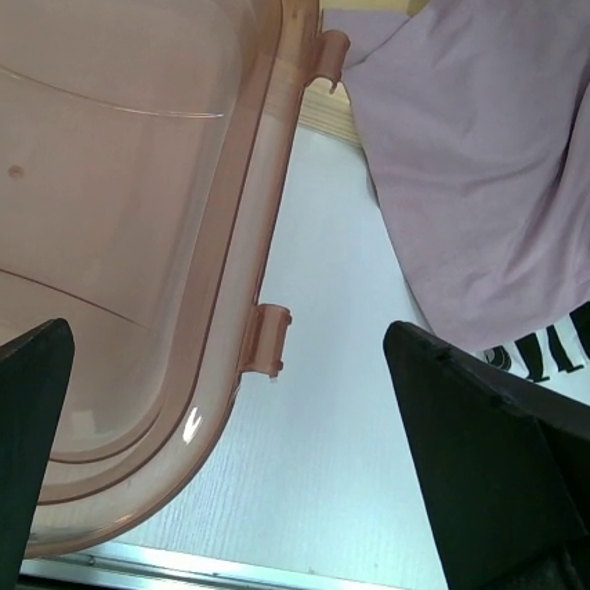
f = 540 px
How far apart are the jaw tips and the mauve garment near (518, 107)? Around 0.385 m, I'd say.
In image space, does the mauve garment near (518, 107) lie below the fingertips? No.
